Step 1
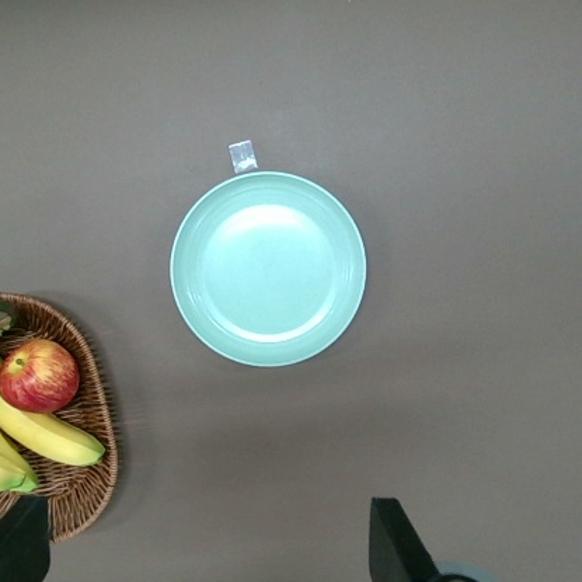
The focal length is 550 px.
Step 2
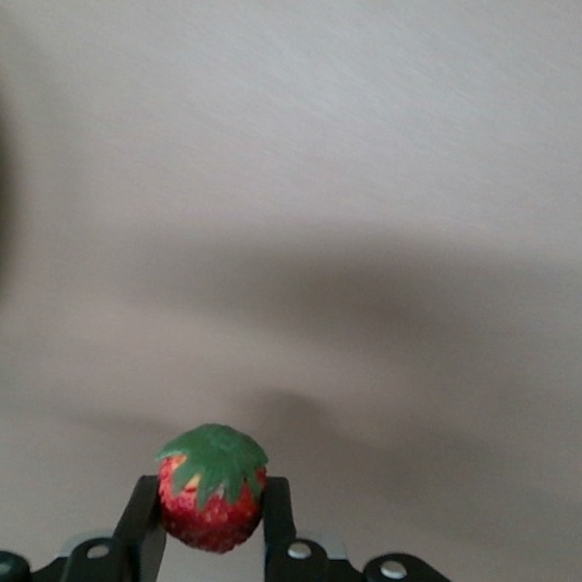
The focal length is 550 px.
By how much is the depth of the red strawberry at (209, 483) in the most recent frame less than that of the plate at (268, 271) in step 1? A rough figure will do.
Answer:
428 mm
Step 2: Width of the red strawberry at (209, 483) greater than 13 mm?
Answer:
yes
